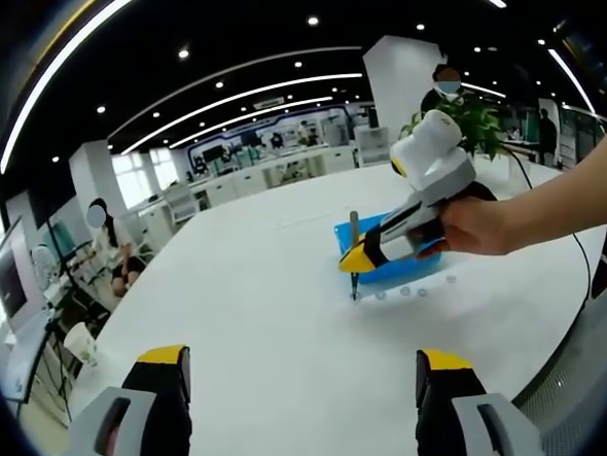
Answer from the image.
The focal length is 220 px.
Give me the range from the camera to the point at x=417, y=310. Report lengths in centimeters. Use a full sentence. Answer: Along the camera's viewing axis, the point at x=417, y=310 is 23.4 cm out.
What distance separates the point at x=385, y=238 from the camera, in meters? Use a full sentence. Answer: The point at x=385, y=238 appears at a camera distance of 0.202 m.
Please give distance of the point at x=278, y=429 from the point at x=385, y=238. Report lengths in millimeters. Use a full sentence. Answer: The actual distance between the point at x=278, y=429 and the point at x=385, y=238 is close to 216 mm.
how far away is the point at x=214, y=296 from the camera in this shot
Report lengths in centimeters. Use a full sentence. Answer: In camera coordinates, the point at x=214, y=296 has a depth of 36.1 cm.
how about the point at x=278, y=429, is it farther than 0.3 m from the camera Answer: no
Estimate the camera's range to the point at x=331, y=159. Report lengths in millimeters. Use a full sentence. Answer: The point at x=331, y=159 has a depth from the camera of 2628 mm.
